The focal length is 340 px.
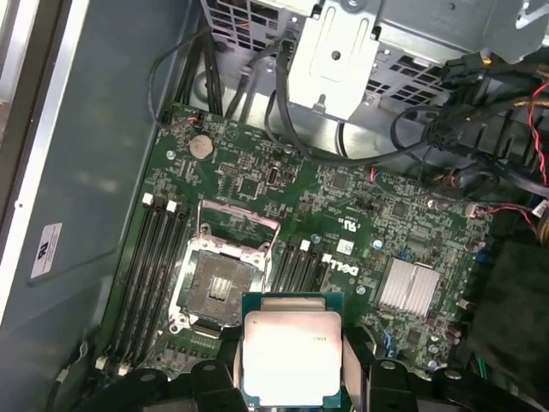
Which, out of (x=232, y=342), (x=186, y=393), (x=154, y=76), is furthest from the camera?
(x=154, y=76)

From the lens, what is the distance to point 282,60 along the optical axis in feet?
0.74

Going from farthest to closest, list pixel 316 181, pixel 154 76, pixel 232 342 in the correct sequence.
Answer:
1. pixel 316 181
2. pixel 154 76
3. pixel 232 342

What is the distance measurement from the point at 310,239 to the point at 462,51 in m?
0.18

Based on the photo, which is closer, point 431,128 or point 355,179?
point 431,128

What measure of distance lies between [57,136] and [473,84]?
0.24 m

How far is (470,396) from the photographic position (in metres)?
0.09

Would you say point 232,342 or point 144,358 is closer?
point 232,342

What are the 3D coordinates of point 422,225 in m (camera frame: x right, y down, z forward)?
(0.134, 0.014, 0.306)

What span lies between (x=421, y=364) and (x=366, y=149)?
20.7cm

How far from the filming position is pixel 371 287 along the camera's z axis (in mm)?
308

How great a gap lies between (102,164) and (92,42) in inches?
3.15

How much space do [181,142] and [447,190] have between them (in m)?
0.24

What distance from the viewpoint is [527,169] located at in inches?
8.81

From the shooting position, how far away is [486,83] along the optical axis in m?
0.22

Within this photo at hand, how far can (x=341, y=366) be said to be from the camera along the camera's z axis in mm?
149

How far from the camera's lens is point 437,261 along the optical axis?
0.31 m

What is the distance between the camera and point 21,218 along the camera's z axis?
0.15 metres

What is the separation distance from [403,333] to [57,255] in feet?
0.94

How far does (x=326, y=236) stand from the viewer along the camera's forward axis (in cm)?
30.4

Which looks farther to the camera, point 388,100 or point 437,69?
point 388,100

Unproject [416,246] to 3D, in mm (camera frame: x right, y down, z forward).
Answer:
(129, 33, 307)

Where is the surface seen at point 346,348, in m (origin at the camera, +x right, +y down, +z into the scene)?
(0.029, 0.056, 0.137)
